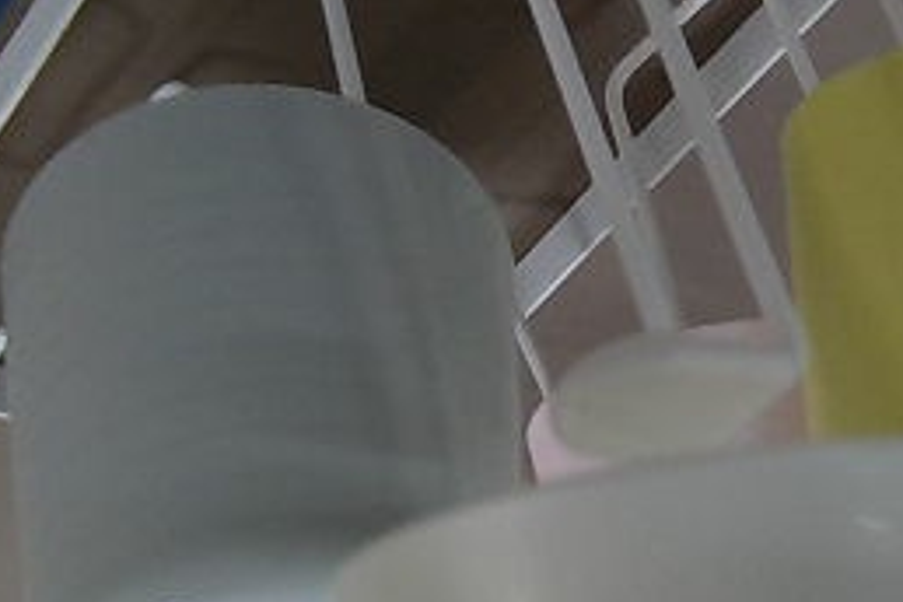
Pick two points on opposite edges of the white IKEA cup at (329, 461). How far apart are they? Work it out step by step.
True span: about 6.2 cm
Edge pixels: (14, 482), (517, 450)
Apparent span = sqrt((517 - 14)^2 + (482 - 450)^2) = 504 px
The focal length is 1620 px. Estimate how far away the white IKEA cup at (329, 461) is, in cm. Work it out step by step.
Depth = focal length * true span / apparent span = 1620 * 6.2 / 504 = 19.9 cm
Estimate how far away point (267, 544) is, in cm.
17.8
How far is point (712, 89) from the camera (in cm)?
34.8
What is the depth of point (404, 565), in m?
0.126
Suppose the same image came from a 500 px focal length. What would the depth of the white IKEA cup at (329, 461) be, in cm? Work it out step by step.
Depth = focal length * true span / apparent span = 500 * 6.2 / 504 = 6.2 cm
